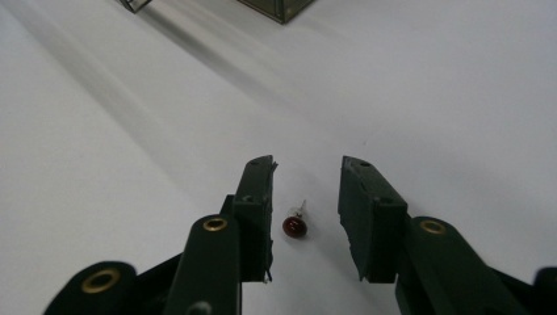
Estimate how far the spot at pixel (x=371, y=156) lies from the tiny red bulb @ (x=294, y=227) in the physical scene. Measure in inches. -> Looks like 2.2in.
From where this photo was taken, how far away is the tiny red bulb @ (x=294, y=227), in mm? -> 130mm, roughly.
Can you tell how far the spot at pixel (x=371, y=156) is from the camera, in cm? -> 14.8cm from the camera.
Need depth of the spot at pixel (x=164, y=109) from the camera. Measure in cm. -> I'd estimate 17.6cm.
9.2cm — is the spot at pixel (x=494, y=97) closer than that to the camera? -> No.
